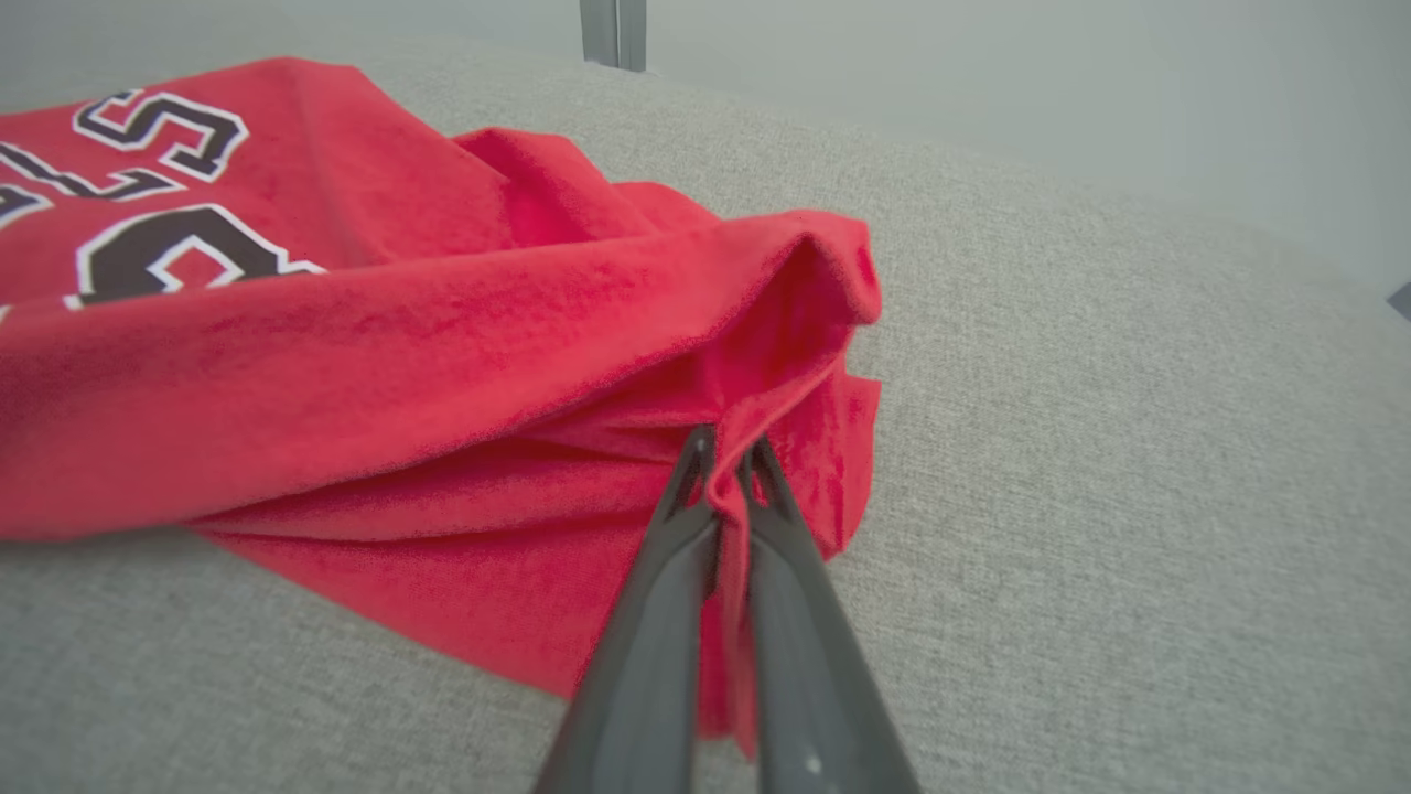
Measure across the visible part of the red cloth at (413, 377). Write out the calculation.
Real span ~ 13.5 cm
Edges: (347, 607), (486, 129)
Span in the image = sqrt((486 - 347)**2 + (607 - 129)**2) = 498 px
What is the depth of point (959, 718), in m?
0.12
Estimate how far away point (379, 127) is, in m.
0.15
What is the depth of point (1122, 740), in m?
0.12
